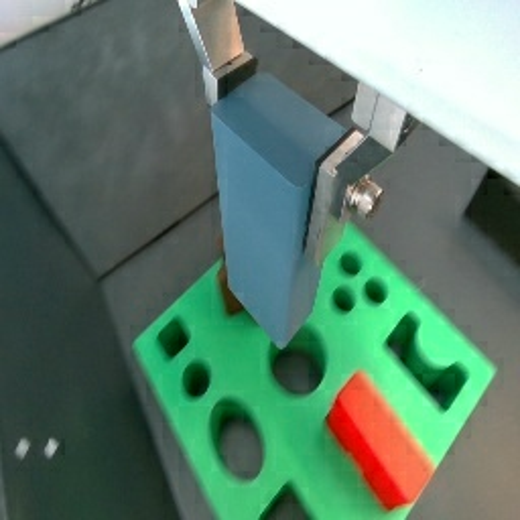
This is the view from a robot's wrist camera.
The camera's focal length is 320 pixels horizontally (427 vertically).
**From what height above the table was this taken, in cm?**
32.5

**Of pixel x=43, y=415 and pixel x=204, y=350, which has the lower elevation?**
pixel x=204, y=350

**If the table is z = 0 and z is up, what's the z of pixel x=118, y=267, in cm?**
0.0

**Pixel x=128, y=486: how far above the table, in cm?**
5.2

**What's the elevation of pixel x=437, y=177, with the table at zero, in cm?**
0.0

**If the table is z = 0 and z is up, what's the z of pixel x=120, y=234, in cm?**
2.2

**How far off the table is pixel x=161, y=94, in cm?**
9.3

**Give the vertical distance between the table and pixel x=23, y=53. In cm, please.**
15.5

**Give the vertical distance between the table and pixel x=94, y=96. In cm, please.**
11.3

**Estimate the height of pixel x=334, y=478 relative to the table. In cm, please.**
5.0

